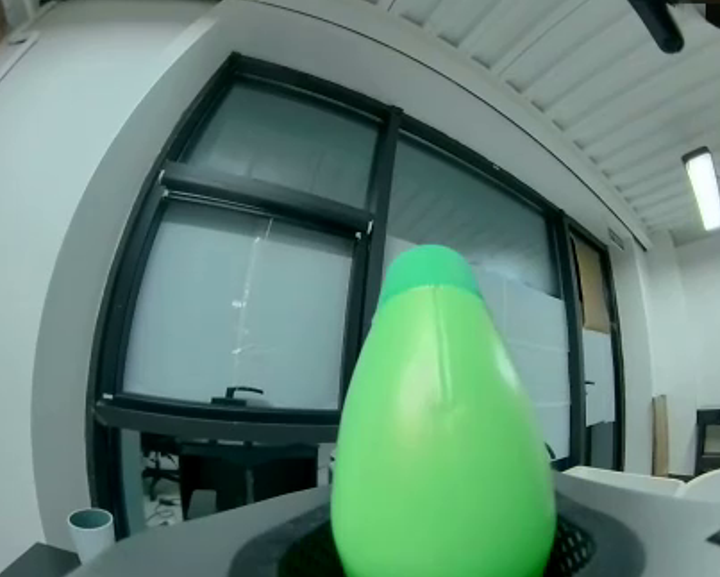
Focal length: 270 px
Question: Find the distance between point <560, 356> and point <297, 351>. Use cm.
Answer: 170.6 centimeters

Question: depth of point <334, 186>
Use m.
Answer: 1.306 meters

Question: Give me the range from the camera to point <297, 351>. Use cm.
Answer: 100.5 centimeters

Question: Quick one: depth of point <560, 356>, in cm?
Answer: 149.4 centimeters

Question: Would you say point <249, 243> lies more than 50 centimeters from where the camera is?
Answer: yes

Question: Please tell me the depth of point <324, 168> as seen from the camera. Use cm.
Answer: 132.0 centimeters

